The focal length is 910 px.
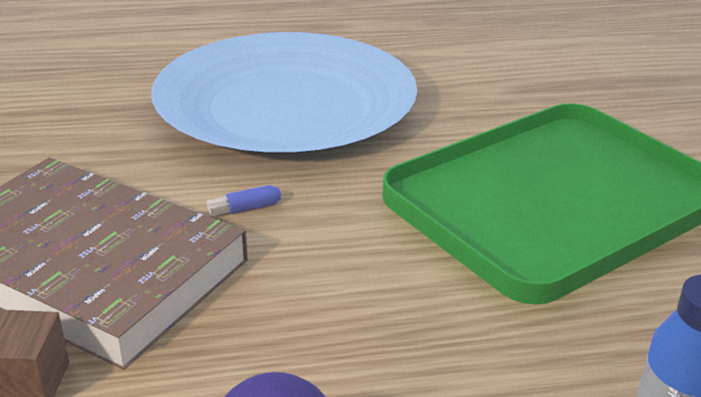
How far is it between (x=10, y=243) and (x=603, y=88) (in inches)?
21.78

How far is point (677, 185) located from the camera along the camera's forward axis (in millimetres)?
718

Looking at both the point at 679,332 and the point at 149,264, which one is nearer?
the point at 679,332

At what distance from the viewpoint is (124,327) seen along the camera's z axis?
0.536 metres

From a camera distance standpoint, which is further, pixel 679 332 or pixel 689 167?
pixel 689 167

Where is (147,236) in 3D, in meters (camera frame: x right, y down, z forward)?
(-0.137, 0.026, 0.612)

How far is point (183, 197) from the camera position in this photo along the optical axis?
0.701m

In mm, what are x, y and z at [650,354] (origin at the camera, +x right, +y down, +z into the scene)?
(151, 78, 454)

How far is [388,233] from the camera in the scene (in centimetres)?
66.4

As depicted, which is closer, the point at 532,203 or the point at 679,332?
the point at 679,332

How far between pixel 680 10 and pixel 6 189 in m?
0.761

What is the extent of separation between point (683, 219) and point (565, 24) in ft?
1.301

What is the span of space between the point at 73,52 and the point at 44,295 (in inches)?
16.73

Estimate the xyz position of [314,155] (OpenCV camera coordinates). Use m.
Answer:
(-0.030, -0.036, 0.756)

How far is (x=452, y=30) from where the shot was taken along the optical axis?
97.9 cm

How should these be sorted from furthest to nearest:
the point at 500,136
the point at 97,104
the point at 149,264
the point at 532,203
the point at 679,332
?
the point at 97,104 > the point at 500,136 > the point at 532,203 > the point at 149,264 > the point at 679,332

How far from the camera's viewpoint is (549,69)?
90.1 cm

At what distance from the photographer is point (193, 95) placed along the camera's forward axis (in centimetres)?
82.2

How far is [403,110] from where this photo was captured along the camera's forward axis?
0.775 meters

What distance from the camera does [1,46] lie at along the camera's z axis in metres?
0.927

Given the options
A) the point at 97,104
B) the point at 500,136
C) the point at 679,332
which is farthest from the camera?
the point at 97,104

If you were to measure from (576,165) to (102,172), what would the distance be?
1.262 ft

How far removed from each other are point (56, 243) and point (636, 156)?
465mm
